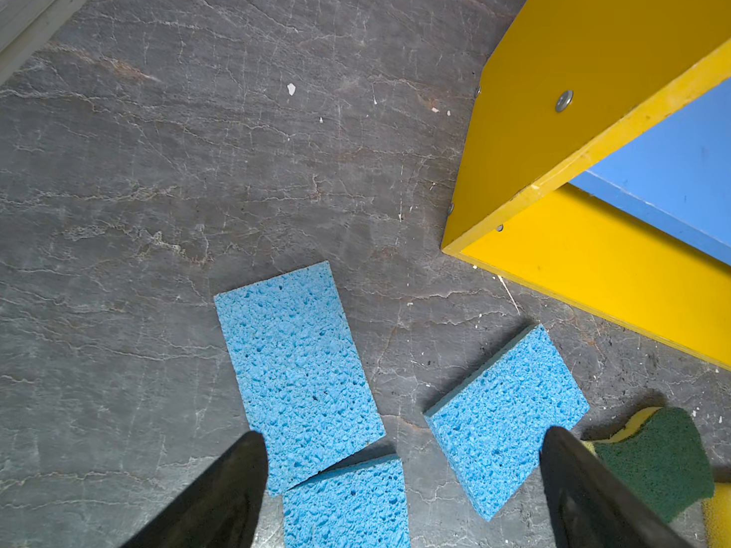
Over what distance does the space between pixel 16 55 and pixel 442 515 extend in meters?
0.413

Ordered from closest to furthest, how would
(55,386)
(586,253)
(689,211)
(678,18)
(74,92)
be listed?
(678,18) < (689,211) < (55,386) < (74,92) < (586,253)

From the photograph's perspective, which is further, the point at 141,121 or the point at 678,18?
the point at 141,121

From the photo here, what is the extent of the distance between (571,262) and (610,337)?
7.9cm

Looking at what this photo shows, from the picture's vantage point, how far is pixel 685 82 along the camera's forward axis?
0.312 feet

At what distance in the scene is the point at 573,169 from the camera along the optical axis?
5.65 inches

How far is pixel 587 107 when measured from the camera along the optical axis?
136 millimetres

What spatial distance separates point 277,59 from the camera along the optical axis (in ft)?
0.946

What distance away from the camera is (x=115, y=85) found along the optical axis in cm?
25.8

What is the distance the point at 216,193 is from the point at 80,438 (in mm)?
157

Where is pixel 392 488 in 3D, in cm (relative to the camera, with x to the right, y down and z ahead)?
(1.9, 13.0, 22.0)

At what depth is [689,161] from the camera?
160 millimetres

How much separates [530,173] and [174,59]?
0.275m

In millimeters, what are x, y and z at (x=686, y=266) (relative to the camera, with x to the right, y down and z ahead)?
(345, -7, 319)

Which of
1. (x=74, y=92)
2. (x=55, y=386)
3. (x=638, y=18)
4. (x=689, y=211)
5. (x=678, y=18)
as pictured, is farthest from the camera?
(x=74, y=92)

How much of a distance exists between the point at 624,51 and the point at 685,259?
1.043 feet

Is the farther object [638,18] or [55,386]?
[55,386]

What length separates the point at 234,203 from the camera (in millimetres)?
256

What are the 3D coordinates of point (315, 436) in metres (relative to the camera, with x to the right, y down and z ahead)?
(-0.030, 0.095, 0.219)

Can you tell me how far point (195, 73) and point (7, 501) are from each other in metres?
0.270

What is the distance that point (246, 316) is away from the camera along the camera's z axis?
22.7cm

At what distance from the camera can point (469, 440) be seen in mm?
234

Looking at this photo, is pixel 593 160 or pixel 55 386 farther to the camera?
pixel 55 386
